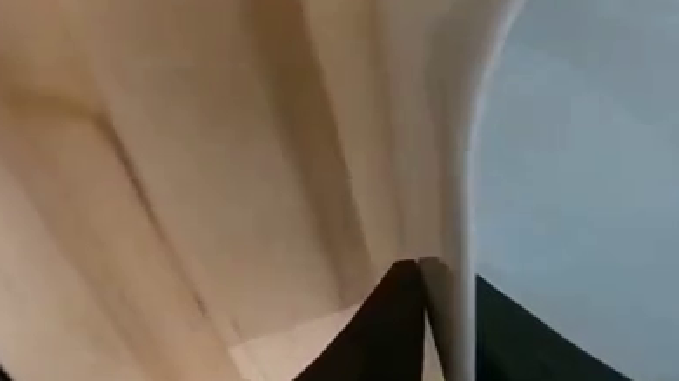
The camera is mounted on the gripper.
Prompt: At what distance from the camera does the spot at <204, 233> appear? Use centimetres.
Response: 13 centimeters

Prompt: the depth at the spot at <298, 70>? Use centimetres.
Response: 12 centimeters

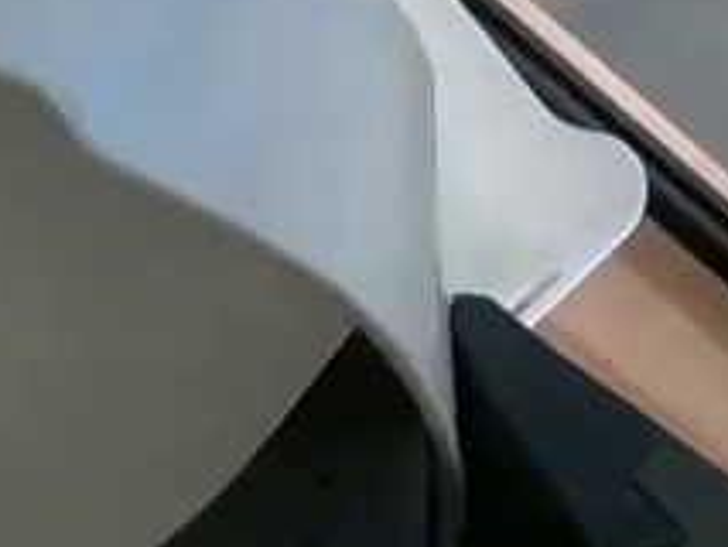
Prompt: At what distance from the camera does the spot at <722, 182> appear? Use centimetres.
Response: 49 centimeters

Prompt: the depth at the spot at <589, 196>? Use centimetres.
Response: 40 centimeters

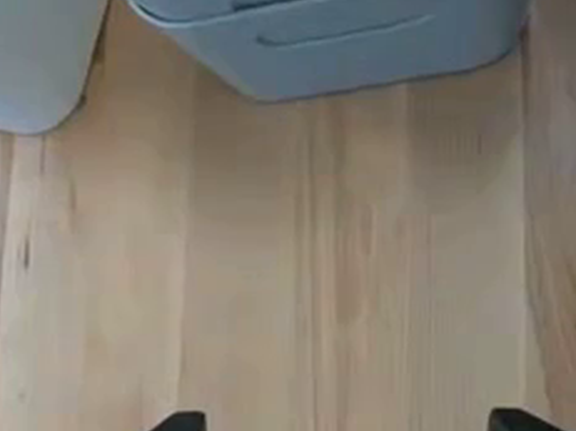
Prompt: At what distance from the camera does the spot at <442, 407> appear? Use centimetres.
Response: 29 centimeters

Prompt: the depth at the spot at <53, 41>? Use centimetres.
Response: 33 centimeters

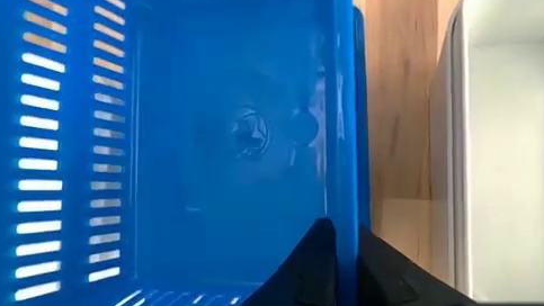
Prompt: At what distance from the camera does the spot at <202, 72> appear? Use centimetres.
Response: 19 centimeters

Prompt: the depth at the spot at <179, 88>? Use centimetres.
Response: 19 centimeters

